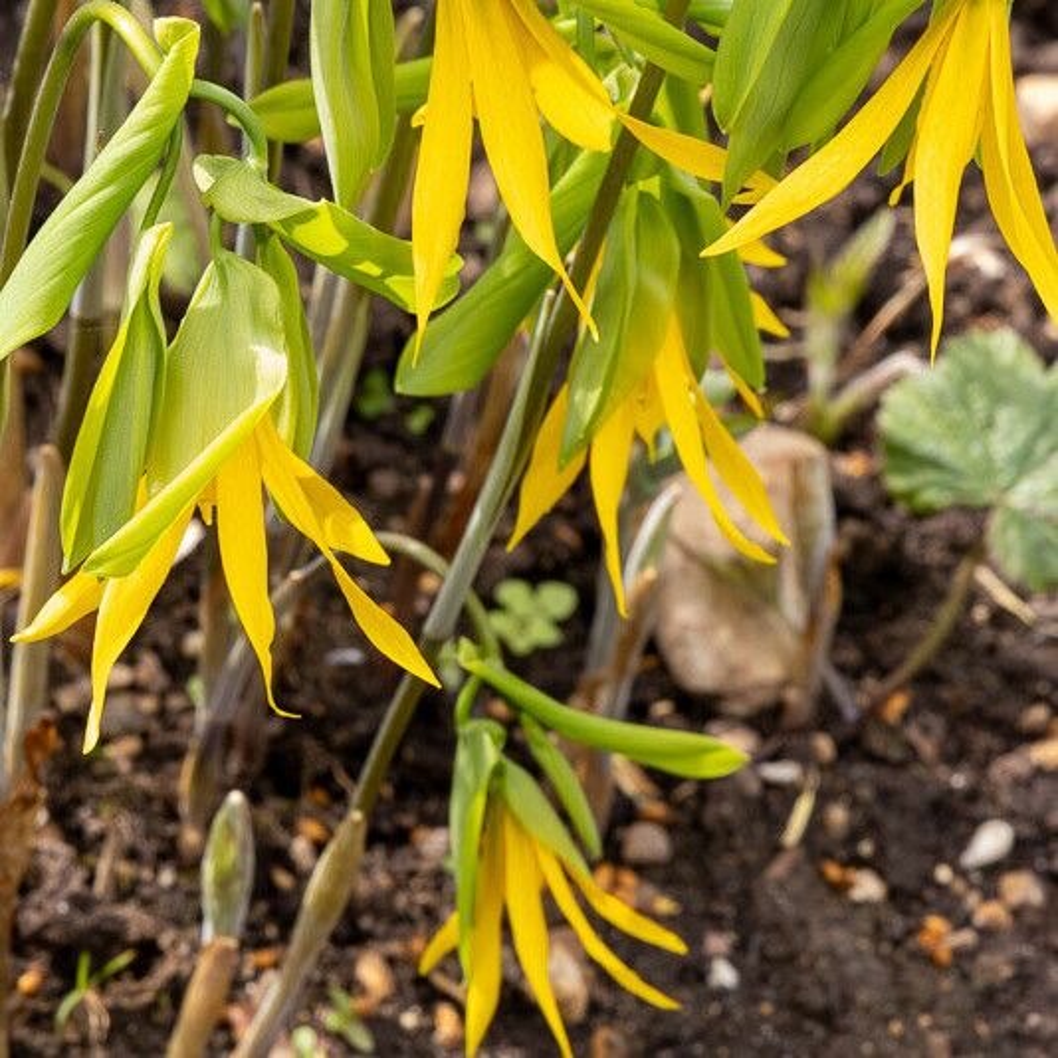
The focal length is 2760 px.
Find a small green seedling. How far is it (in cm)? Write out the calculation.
Location: (531, 615)
Endpoints: (494, 631), (575, 595)
Size in the image = √((575 - 494)² + (631 - 595)²) = 89 px
True size ≈ 2.6 cm
Distance from the camera = focal length × true size / size in the image = 2760 × 2.6 / 89 = 80.6 cm
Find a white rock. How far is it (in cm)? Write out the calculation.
Location: (749, 597)
Endpoints: (728, 714), (789, 430)
Size in the image = √((789 - 728)² + (714 - 430)²) = 290 px
True size ≈ 8.7 cm
Distance from the camera = focal length × true size / size in the image = 2760 × 8.7 / 290 = 82.8 cm
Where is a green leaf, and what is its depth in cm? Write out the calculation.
Location: (119, 411)
Endpoints: (76, 565), (167, 224)
Size in the image = √((167 - 76)² + (565 - 224)²) = 353 px
True size ≈ 5.7 cm
Distance from the camera = focal length × true size / size in the image = 2760 × 5.7 / 353 = 44.6 cm
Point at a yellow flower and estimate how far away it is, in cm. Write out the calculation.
Location: (238, 563)
Endpoints: (16, 638), (365, 524)
Size in the image = √((365 - 16)² + (638 - 524)²) = 367 px
True size ≈ 6.1 cm
Distance from the camera = focal length × true size / size in the image = 2760 × 6.1 / 367 = 45.9 cm
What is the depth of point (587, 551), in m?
0.850
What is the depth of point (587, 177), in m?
0.506
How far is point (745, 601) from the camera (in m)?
0.831
